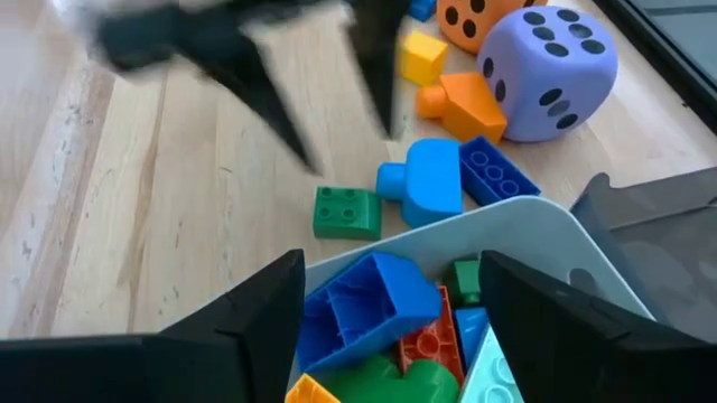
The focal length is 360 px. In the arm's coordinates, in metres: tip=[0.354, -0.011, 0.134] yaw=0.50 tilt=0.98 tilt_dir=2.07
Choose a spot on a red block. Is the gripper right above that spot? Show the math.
Red block: pixel (431, 343)
Going straight down, the gripper lands at: (383, 325)
Gap right in the picture ~ 0.028 m
Gap up in the picture ~ 0.003 m
Picture right, in the arm's axes = (cos(yaw), sin(yaw)) = (cos(0.50), sin(0.50)) = (0.878, 0.479)
Picture up, in the arm's axes = (-sin(yaw), cos(yaw)) = (-0.479, 0.878)
Move = gap right * picture right + gap up * picture up = 0.028 * (0.878, 0.479) + 0.003 * (-0.479, 0.878) = (0.023, 0.016) m
Goal = tip + move = (0.354, -0.011) + (0.023, 0.016) = (0.377, 0.005) m
Length of the move = sqrt(0.023**2 + 0.016**2) = 0.028 m
Lined up (within 0.02 m)? 0.028 >= 0.02, so no
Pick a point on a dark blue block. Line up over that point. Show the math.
Dark blue block: pixel (472, 318)
Going straight down, the gripper lands at: (383, 325)
Gap right in the picture ~ 0.050 m
Gap up in the picture ~ 0.015 m
Picture right, in the arm's axes = (cos(yaw), sin(yaw)) = (cos(0.50), sin(0.50)) = (0.878, 0.479)
Picture up, in the arm's axes = (-sin(yaw), cos(yaw)) = (-0.479, 0.878)
Move = gap right * picture right + gap up * picture up = 0.050 * (0.878, 0.479) + 0.015 * (-0.479, 0.878) = (0.037, 0.037) m
Goal = tip + move = (0.354, -0.011) + (0.037, 0.037) = (0.391, 0.026) m
Length of the move = sqrt(0.037**2 + 0.037**2) = 0.052 m
Already lined up (within 0.02 m)? 0.052 >= 0.02, so no
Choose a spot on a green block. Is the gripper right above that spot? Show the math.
Green block: pixel (347, 207)
Going straight down, the gripper lands at: (383, 325)
Gap right in the picture ~ -0.019 m
Gap up in the picture ~ 0.095 m
Picture right, in the arm's axes = (cos(yaw), sin(yaw)) = (cos(0.50), sin(0.50)) = (0.878, 0.479)
Picture up, in the arm's axes = (-sin(yaw), cos(yaw)) = (-0.479, 0.878)
Move = gap right * picture right + gap up * picture up = -0.019 * (0.878, 0.479) + 0.095 * (-0.479, 0.878) = (-0.062, 0.074) m
Goal = tip + move = (0.354, -0.011) + (-0.062, 0.074) = (0.292, 0.063) m
Length of the move = sqrt((-0.062)**2 + 0.074**2) = 0.097 m
Lined up (within 0.02 m)? 0.097 >= 0.02, so no
